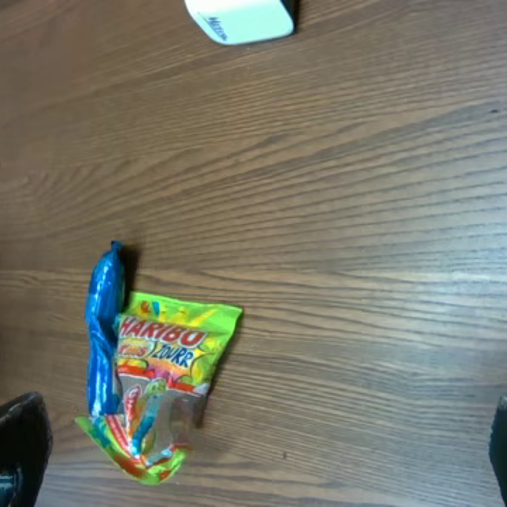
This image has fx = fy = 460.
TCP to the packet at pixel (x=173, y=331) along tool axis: 26.4 cm.
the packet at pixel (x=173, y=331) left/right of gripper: Left.
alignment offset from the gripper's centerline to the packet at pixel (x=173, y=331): 8.4 cm left; 16.0 cm down.
